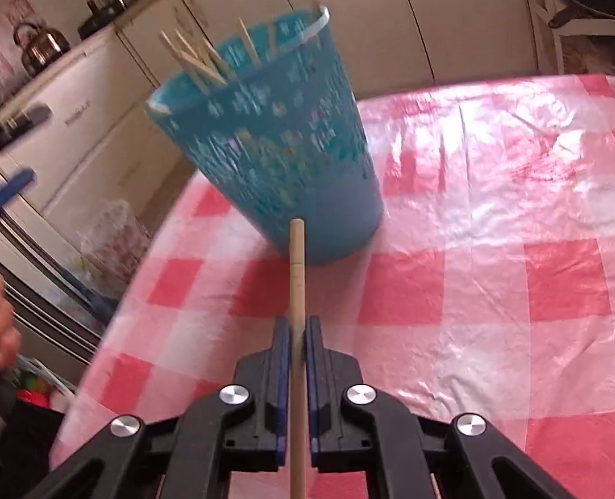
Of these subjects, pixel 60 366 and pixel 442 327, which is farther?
pixel 60 366

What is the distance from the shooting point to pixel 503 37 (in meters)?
0.803

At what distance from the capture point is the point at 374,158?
0.322 m

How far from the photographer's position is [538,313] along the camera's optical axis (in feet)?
0.558

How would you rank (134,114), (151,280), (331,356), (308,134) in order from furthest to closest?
1. (134,114)
2. (151,280)
3. (308,134)
4. (331,356)

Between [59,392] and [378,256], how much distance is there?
0.555 meters

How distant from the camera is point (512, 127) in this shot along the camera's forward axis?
0.266m

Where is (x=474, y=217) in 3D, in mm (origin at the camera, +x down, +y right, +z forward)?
(-23, 122, 233)

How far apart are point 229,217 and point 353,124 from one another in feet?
0.631

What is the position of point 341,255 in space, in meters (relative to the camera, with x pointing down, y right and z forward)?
(0.005, 0.026, 0.262)

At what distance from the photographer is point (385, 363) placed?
198 millimetres

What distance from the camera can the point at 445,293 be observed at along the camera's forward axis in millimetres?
209

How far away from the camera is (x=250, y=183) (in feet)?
0.658

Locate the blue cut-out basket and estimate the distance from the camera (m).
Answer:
(275, 157), 0.186 m

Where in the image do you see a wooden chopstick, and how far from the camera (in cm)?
(296, 270), 15.0 cm

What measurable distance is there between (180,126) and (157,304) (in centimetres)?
20.5

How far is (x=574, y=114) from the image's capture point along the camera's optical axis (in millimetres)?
237

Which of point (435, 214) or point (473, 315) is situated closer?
point (473, 315)

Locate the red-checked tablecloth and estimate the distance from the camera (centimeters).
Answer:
(554, 259), 18.3 centimeters

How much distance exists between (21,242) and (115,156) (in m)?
0.680
